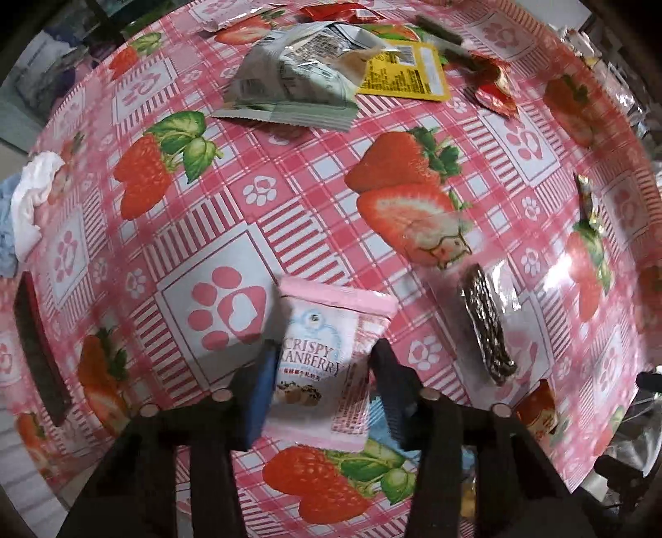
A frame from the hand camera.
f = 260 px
Give the depth of the pink snack packet located at (319, 331) relative to the camera. Answer in meters.
0.109 m.
Find the depth of the yellow packet located at (406, 73). Answer in meters.
0.131 m.
Is the camera more than 0.07 m away from the strawberry-patterned tablecloth located at (257, 232)? True or false?
True.
Please determine whether the grey-green bag located at (298, 83) is closer to the camera than the spot at pixel (182, 151). True or false?
True.
From this vantage point, how far off is the spot at pixel (439, 385) (meters)?
0.120 m.
How far off is the spot at pixel (404, 228) from whoever took this picture (meters)?
0.126 m.
How far is it from the strawberry-patterned tablecloth located at (257, 232) over to the yellow packet located at (406, 73) (meters)?
0.157 m.
